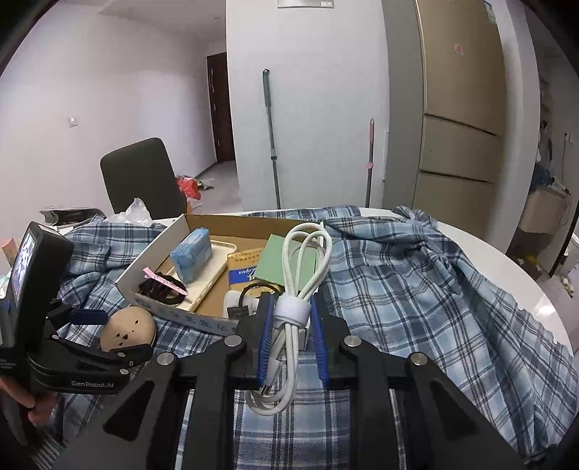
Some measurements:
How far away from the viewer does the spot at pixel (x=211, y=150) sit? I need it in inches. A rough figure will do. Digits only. 142
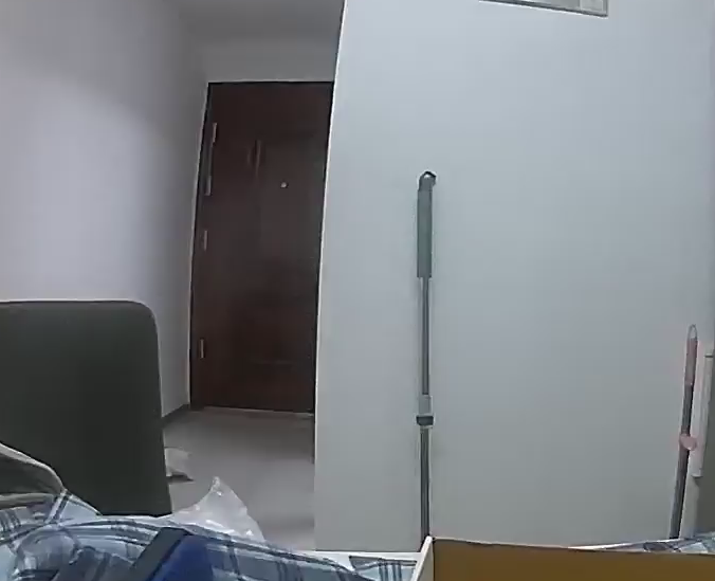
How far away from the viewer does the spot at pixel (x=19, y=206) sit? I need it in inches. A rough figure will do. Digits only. 87
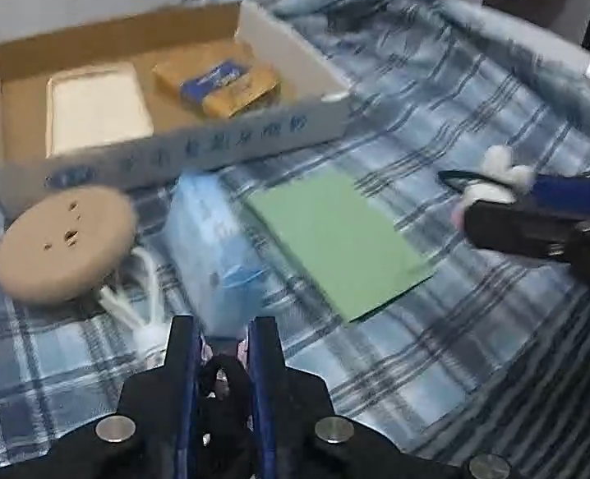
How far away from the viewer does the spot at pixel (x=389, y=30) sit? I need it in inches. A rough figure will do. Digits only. 19
